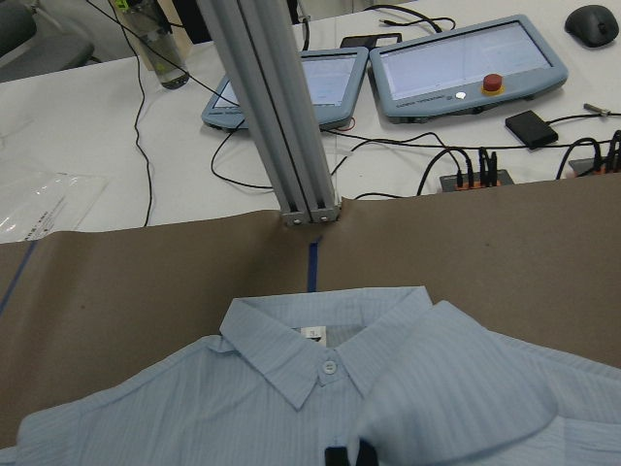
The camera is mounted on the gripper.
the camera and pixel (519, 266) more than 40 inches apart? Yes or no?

no

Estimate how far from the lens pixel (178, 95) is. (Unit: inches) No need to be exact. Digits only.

39

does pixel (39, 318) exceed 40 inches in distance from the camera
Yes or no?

no

